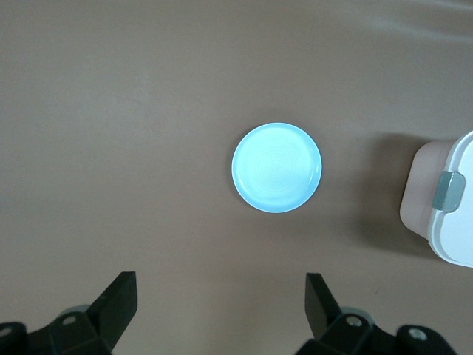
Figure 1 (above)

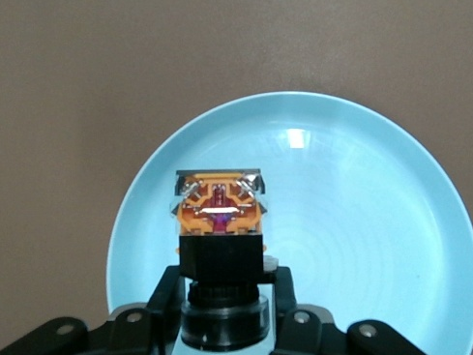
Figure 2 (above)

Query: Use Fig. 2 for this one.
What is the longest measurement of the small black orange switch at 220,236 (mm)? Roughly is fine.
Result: 65
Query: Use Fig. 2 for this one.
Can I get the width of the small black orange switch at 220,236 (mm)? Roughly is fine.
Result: 31
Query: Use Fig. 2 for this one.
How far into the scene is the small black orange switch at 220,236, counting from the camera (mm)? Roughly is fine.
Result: 137
